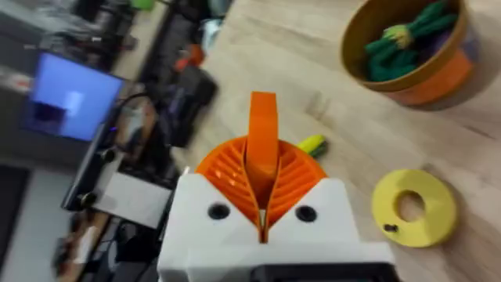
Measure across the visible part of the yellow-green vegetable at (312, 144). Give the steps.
True size ≈ 4.0 cm
Edge pixels: (308, 137), (319, 157)
Size in the image = √((319 - 308)² + (157 - 137)²) = 23 px
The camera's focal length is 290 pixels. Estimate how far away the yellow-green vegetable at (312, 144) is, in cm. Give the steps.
Distance = focal length · true size / size in the image = 290 · 4.0 / 23 = 50.4 cm
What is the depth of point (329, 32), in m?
0.567
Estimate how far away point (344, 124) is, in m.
0.463
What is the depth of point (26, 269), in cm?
255.4
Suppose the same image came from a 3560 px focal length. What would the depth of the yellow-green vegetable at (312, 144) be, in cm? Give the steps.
Distance = focal length · true size / size in the image = 3560 · 4.0 / 23 = 619.1 cm
